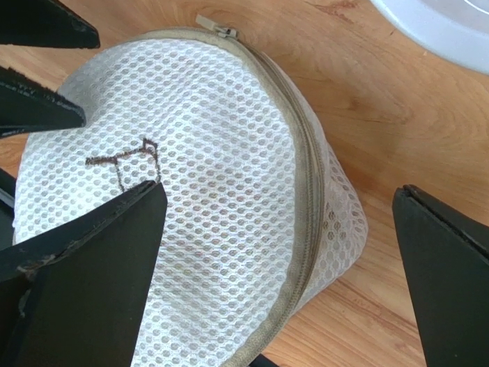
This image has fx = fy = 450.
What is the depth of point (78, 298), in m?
0.089
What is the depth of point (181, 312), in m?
0.187
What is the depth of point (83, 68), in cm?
22.1
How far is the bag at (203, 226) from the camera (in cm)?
20.9
